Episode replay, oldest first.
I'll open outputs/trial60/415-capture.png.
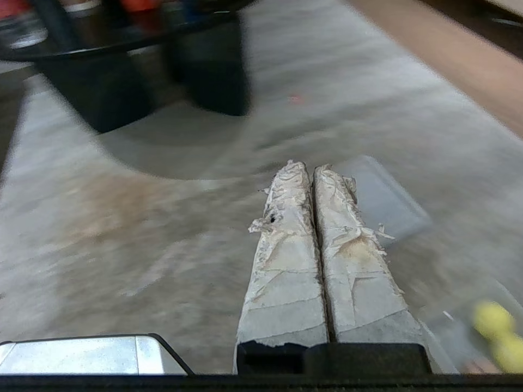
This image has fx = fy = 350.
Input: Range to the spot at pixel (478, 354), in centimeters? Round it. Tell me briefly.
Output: Looks like 64 centimeters.
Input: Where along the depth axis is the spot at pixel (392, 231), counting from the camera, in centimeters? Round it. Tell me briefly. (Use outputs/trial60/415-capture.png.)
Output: Estimated at 84 centimeters.
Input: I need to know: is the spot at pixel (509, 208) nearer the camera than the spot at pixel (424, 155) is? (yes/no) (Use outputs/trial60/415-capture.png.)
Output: yes
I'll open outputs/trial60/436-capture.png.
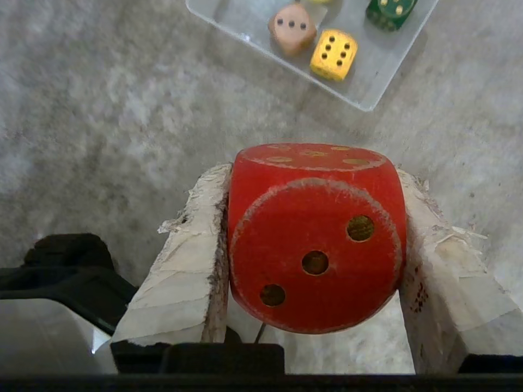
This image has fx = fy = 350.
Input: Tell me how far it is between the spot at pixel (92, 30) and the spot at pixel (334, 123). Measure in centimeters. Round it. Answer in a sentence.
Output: It's about 38 centimeters.
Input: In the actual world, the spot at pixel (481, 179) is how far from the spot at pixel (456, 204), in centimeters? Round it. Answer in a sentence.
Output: I get 5 centimeters.
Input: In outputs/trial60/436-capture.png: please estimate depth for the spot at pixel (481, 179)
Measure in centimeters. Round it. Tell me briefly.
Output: 50 centimeters.
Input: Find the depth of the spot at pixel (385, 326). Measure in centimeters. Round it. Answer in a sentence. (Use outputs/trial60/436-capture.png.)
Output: It's about 59 centimeters away.
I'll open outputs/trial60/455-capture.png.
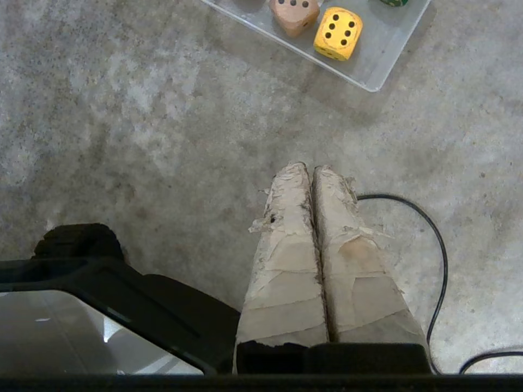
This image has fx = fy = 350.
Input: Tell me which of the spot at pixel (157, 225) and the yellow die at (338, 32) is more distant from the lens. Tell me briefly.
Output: The spot at pixel (157, 225), by depth.
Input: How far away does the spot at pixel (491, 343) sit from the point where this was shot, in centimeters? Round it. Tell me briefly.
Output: Close to 55 centimeters.
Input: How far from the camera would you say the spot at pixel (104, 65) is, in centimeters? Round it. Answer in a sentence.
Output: It's 52 centimeters away.
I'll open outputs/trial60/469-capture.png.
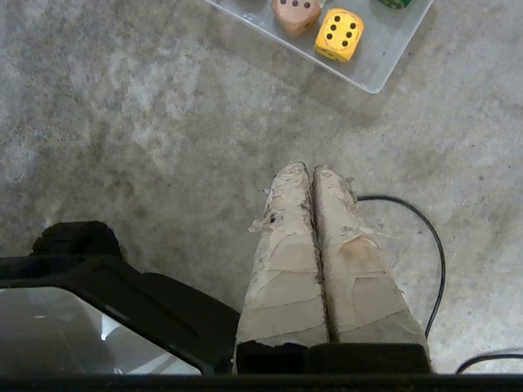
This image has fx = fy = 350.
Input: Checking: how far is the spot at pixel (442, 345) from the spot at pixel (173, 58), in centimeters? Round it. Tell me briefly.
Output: About 62 centimeters apart.
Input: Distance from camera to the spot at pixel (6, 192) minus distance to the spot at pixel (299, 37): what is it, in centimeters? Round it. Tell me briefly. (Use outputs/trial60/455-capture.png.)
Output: 10 centimeters farther.
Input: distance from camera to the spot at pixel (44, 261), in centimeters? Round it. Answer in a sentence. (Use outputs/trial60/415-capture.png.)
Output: I'd estimate 93 centimeters.
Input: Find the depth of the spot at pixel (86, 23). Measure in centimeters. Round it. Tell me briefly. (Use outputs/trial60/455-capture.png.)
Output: Estimated at 51 centimeters.
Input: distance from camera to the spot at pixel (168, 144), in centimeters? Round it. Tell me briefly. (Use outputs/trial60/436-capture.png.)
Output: 54 centimeters, roughly.
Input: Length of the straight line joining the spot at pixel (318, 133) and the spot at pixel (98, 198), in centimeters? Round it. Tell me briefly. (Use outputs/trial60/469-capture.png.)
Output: About 36 centimeters.
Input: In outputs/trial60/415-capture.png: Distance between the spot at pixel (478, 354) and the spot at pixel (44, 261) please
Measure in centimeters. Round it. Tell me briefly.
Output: Roughly 103 centimeters in a straight line.
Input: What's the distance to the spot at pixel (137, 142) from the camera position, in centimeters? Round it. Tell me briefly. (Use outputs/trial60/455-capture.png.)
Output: 54 centimeters.
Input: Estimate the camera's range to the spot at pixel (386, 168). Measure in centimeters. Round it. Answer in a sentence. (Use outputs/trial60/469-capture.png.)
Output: I'd say 51 centimeters.
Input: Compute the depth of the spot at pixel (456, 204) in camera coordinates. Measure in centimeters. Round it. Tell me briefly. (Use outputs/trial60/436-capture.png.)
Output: 51 centimeters from the camera.
